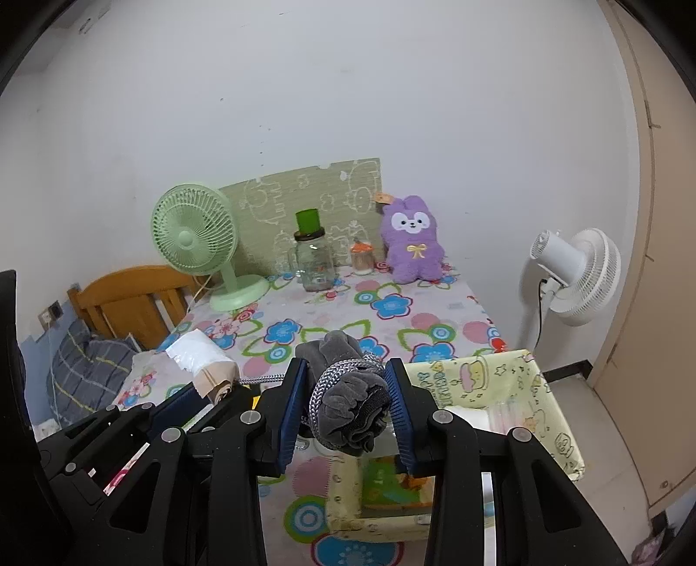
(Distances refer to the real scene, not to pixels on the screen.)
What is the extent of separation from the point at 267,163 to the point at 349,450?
0.698 meters

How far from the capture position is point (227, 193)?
0.660 m

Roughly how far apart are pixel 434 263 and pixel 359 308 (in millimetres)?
208

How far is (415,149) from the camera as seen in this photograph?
59.1cm

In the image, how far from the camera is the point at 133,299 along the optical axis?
0.804 m

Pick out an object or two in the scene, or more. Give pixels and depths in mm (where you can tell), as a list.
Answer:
- pale yellow cartoon-print fabric bin [513,379]: 243 mm
- flower-print table [392,305]: 533 mm
- braided grey-and-white cord [324,385]

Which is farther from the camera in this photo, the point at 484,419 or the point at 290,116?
the point at 290,116

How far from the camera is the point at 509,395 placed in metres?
0.249

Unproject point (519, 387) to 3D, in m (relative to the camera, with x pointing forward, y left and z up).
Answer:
(0.232, -0.185, -0.095)

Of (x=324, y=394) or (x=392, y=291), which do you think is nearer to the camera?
(x=324, y=394)

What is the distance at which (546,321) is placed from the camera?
2.737ft

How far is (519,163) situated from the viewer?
57.1cm

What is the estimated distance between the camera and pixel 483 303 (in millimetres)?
793

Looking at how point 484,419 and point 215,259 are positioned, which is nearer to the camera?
point 484,419

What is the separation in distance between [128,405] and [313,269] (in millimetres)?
504

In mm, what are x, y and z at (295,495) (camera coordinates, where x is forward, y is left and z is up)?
(230, 55, -213)

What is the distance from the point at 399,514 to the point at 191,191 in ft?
1.995

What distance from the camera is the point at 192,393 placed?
0.433 feet
